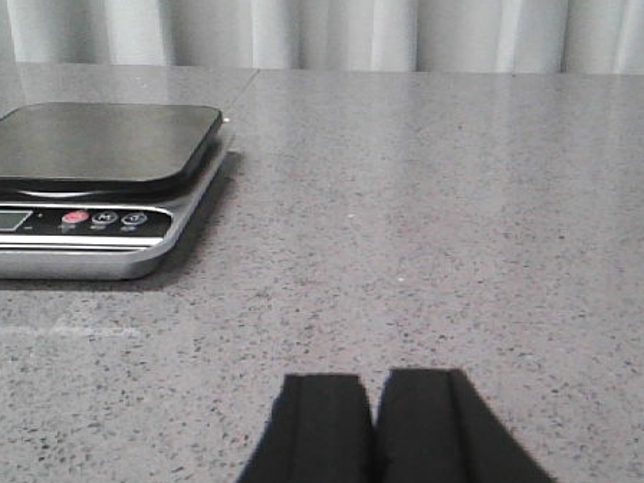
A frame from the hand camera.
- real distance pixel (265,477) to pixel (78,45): 81.0 cm
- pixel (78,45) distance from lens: 80.7 cm
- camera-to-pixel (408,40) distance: 75.7 cm
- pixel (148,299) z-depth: 32.9 cm
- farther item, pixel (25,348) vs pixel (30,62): Pixel (30,62)
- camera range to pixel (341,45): 77.6 cm
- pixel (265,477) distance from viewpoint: 8.2 cm
